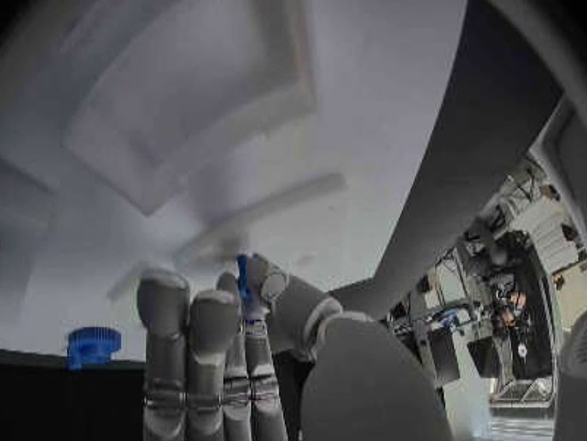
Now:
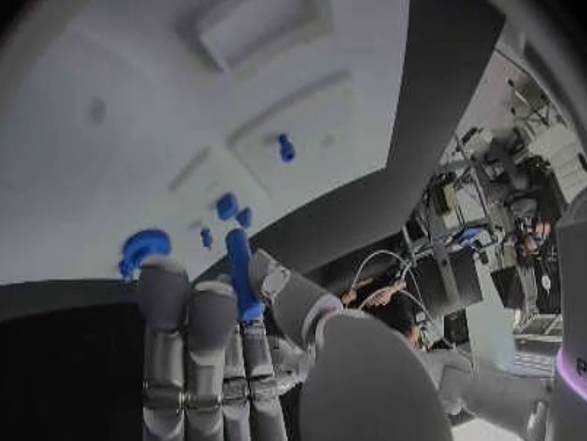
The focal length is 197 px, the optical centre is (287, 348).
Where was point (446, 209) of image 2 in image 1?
[427, 289]
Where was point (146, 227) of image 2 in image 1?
[93, 324]
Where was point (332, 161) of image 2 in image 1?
[311, 275]
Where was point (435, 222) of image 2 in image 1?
[417, 301]
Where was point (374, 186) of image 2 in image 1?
[359, 290]
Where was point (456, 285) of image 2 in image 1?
[434, 363]
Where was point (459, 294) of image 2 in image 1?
[436, 372]
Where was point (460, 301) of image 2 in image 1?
[438, 380]
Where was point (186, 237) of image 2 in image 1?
[136, 334]
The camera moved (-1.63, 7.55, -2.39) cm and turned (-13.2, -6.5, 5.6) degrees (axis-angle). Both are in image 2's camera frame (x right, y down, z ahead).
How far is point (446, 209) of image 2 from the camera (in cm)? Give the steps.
Same point in image 1: (427, 289)
Lens distortion: too large to triangulate
Depth ≈ 93.1 cm
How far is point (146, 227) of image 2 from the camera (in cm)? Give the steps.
Same point in image 1: (93, 324)
Lens distortion: too large to triangulate
Depth ≈ 16.8 cm
